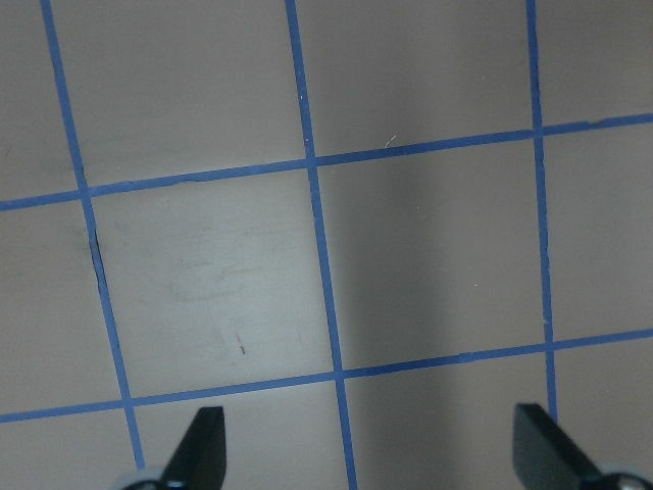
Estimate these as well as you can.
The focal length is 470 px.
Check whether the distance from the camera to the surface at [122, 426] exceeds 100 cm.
No
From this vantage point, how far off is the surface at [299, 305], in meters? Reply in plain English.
Along the camera's viewing axis, the surface at [299, 305] is 0.52 m out.
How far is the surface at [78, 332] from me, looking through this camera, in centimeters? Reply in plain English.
The range from the camera to the surface at [78, 332] is 52 cm.
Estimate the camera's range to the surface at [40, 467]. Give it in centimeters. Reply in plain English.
In camera coordinates, the surface at [40, 467] has a depth of 54 cm.
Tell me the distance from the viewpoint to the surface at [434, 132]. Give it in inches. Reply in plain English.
Measured from the camera, the surface at [434, 132] is 19 in away.
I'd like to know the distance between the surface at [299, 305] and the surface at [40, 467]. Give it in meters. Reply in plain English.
Going straight from the surface at [299, 305] to the surface at [40, 467] covers 0.36 m.
